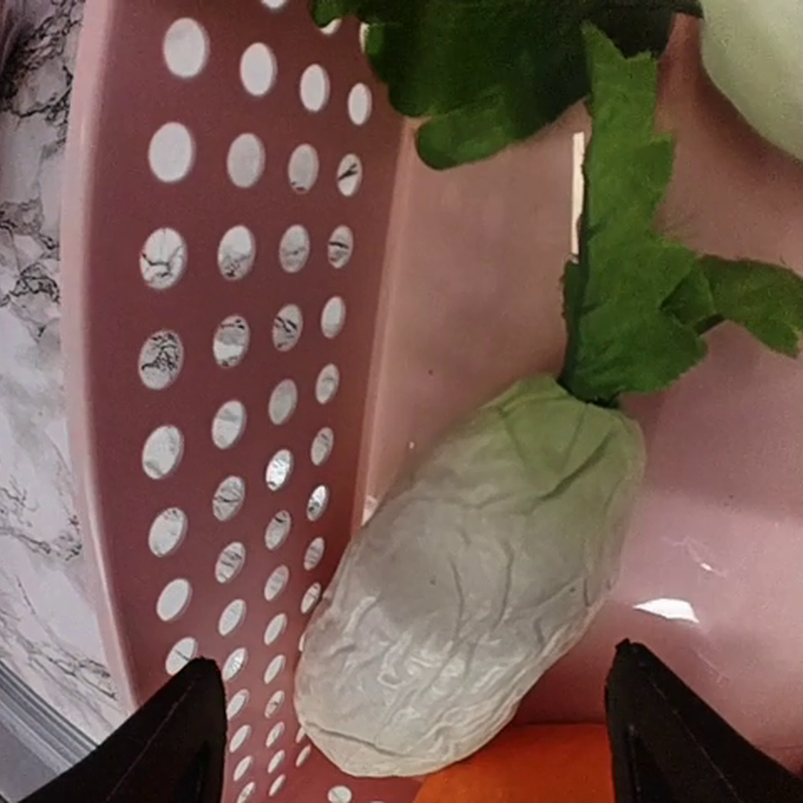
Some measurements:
(1) how far to strafe and how far to raise or lower to aim at the pink basket at (219, 335)
[cm]
Solution: 3.1 cm left, then 5.7 cm up.
